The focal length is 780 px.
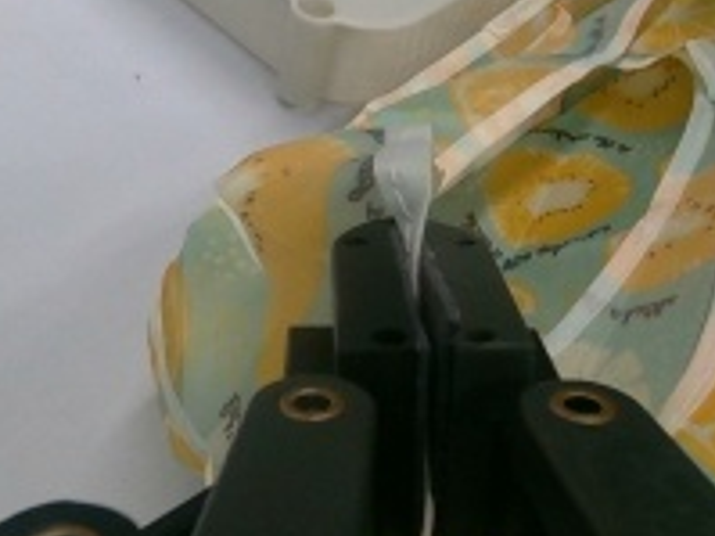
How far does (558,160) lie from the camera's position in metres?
0.22

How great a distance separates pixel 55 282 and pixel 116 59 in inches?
3.87

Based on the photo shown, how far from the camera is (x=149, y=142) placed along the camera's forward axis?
0.26 m

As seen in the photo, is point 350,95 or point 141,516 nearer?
point 141,516

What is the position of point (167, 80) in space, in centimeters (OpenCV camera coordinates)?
(-6.7, -6.6, 27.7)

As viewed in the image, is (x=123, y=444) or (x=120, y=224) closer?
(x=123, y=444)

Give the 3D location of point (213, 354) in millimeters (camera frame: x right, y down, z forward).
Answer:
(-26, 16, 139)

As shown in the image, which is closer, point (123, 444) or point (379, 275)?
point (379, 275)

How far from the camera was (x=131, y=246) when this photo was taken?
23.1 centimetres

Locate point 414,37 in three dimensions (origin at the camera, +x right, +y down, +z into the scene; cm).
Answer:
(1.9, -7.8, 27.1)

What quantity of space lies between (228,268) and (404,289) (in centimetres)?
5.3

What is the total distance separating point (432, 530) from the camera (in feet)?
0.29

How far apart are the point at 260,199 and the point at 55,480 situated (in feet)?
0.31

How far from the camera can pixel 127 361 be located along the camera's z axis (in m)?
0.21

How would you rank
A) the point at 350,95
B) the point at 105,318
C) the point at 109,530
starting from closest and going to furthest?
the point at 109,530 < the point at 105,318 < the point at 350,95

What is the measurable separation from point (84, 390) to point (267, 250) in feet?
0.29

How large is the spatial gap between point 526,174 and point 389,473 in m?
0.15

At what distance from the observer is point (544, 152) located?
0.737 feet

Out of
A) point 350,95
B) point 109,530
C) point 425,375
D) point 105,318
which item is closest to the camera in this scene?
point 109,530

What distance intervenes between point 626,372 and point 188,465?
10.6 cm

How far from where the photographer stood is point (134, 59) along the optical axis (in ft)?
0.92

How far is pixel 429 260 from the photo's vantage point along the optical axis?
10.5cm

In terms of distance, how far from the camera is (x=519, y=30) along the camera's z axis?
0.26 meters
